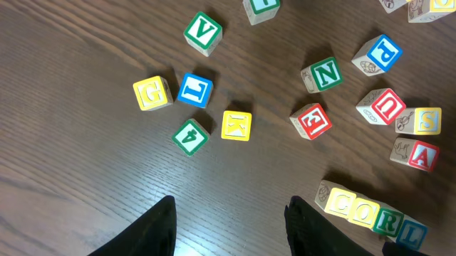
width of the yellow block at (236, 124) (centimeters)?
Around 3 centimeters, I'd say.
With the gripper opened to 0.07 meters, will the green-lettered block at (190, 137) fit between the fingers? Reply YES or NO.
YES.
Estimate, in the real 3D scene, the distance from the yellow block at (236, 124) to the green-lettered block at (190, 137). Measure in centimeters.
Roughly 5 centimeters.
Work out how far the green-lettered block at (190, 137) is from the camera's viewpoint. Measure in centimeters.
Roughly 25 centimeters from the viewpoint.
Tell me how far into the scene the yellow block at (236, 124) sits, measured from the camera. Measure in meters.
Approximately 0.25 meters.
